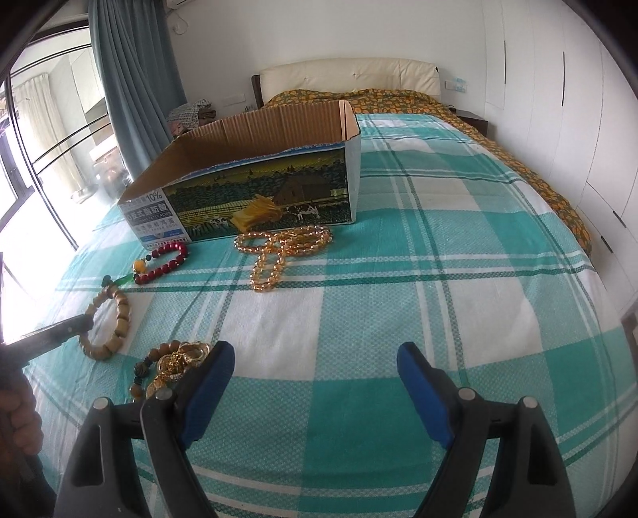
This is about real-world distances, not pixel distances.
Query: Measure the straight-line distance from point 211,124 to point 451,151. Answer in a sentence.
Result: Point 211,124 and point 451,151 are 41.2 centimetres apart.
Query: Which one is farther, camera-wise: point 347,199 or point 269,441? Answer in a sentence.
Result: Of point 347,199 and point 269,441, the one farther from the camera is point 347,199.
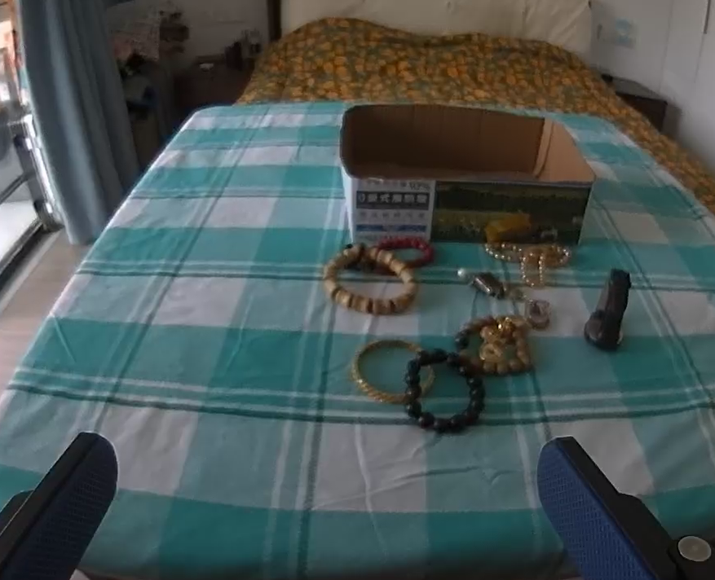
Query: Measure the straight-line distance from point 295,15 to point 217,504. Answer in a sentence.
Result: Point 295,15 and point 217,504 are 250.8 centimetres apart.
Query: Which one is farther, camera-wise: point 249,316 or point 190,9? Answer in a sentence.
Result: Of point 249,316 and point 190,9, the one farther from the camera is point 190,9.
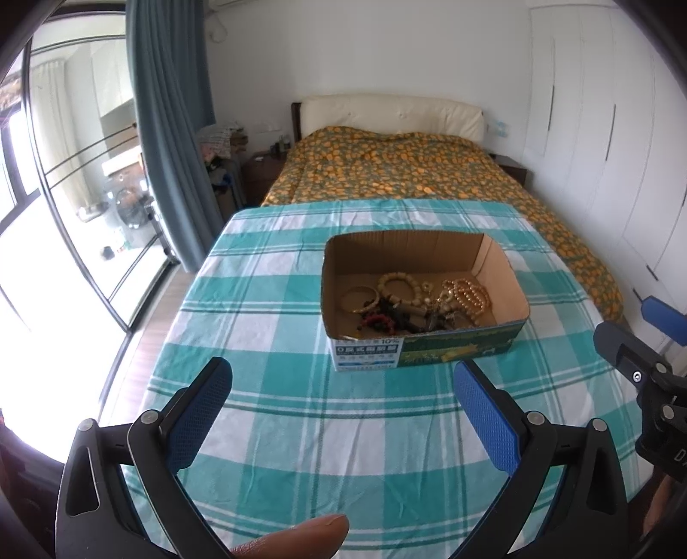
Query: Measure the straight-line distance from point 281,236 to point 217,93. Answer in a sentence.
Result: Point 281,236 and point 217,93 are 230.8 centimetres apart.
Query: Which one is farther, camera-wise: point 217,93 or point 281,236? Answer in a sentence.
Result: Of point 217,93 and point 281,236, the one farther from the camera is point 217,93.
